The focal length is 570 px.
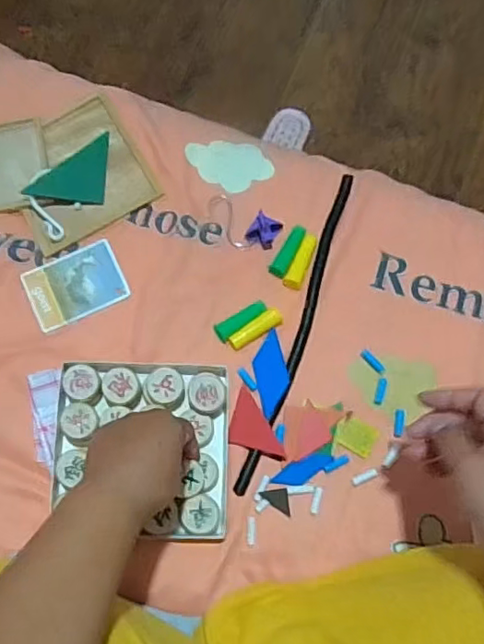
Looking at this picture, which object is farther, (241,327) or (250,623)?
(241,327)

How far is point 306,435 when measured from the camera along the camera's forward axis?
551 mm

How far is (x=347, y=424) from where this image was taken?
560 millimetres

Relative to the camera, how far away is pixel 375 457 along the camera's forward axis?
555 mm

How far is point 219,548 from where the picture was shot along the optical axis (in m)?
0.517

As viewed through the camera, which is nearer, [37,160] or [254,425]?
[254,425]

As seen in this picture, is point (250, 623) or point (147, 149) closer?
point (250, 623)

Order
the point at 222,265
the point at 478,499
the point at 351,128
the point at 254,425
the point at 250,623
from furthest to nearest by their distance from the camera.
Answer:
the point at 351,128, the point at 222,265, the point at 254,425, the point at 250,623, the point at 478,499

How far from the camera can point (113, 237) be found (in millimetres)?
602

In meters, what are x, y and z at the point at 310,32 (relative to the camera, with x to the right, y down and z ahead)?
(0.140, -0.620, 1.286)

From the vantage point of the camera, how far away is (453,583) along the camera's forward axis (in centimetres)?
41.8

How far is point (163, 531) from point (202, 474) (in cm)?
6.2

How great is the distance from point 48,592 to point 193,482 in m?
0.220

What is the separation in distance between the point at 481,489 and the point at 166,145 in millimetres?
466

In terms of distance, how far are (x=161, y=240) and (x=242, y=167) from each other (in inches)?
4.84

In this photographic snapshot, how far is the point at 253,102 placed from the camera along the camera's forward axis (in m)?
1.203

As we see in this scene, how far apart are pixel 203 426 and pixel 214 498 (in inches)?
2.75

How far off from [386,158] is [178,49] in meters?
0.501

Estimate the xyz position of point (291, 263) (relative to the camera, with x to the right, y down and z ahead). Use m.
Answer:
(0.050, -0.059, 0.608)

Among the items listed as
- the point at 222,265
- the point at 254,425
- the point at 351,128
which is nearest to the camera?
the point at 254,425

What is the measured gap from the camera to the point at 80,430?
517mm

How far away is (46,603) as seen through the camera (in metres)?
0.295

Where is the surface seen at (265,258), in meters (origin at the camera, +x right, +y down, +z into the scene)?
(0.022, -0.065, 0.609)
